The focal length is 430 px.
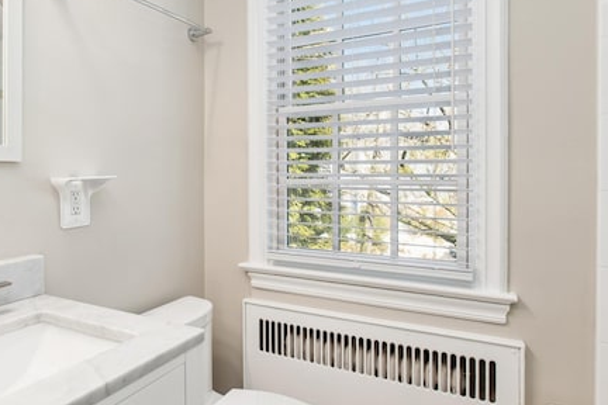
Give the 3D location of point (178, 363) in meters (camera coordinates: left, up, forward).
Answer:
(0.24, -0.31, 0.83)

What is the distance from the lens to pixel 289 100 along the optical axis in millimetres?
1693

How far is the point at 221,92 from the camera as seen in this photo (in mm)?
1775

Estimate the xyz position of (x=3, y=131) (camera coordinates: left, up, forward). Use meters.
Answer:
(0.76, 0.18, 1.00)

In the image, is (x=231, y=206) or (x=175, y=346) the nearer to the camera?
(x=175, y=346)

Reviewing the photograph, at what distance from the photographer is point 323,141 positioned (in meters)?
1.67

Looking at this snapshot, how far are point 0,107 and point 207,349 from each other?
3.50 ft

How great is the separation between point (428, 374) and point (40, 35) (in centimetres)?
158

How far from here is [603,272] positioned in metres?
1.34

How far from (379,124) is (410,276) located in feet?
1.81

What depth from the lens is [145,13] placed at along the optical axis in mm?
1448

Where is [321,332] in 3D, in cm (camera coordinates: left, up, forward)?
(-6, -48, 166)

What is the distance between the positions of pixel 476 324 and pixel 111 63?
4.78ft

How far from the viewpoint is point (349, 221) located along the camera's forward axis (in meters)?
1.66

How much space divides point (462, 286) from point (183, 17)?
4.68 ft

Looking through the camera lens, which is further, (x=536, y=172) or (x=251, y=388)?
(x=251, y=388)

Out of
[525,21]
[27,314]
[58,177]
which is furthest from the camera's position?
[525,21]

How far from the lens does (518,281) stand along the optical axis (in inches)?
57.4

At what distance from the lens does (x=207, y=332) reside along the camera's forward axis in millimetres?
1584

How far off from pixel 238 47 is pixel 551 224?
127 centimetres

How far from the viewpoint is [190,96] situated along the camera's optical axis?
5.63ft

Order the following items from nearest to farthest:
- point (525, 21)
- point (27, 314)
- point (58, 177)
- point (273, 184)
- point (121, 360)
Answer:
point (121, 360) → point (27, 314) → point (58, 177) → point (525, 21) → point (273, 184)

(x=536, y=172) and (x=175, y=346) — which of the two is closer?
(x=175, y=346)
